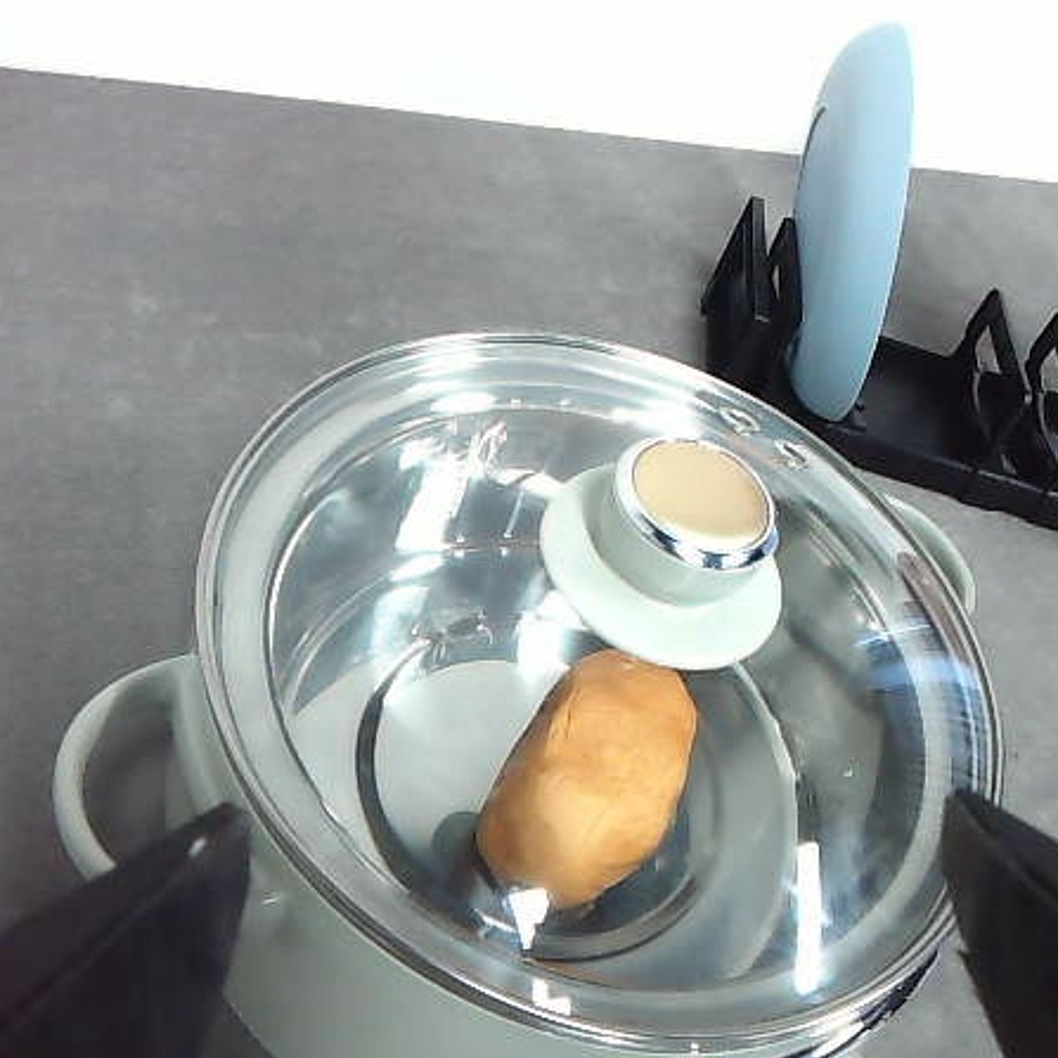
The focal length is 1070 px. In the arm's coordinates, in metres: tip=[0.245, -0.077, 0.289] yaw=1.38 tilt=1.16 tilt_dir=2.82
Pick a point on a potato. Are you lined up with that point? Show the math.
Potato: pixel (588, 777)
Going straight down, the gripper lands: below the image
Gap right in the image ≈ 0.040 m
Gap up in the image ≈ 0.118 m
Image right, in the arm's axes = (cos(yaw), sin(yaw)) = (cos(1.38), sin(1.38)) = (0.190, 0.982)
Image up, in the arm's axes = (-sin(yaw), cos(yaw)) = (-0.982, 0.190)
Move = gap right × image right + gap up × image up = 0.040 × (0.190, 0.982) + 0.118 × (-0.982, 0.190) = (-0.108, 0.062) m
New position = tip + move = (0.245, -0.077) + (-0.108, 0.062) = (0.137, -0.015) m
Distance to move = √((-0.108)² + 0.062²) = 0.125 m
Lined up (within 0.02 m)? 0.125 ≥ 0.02, so no
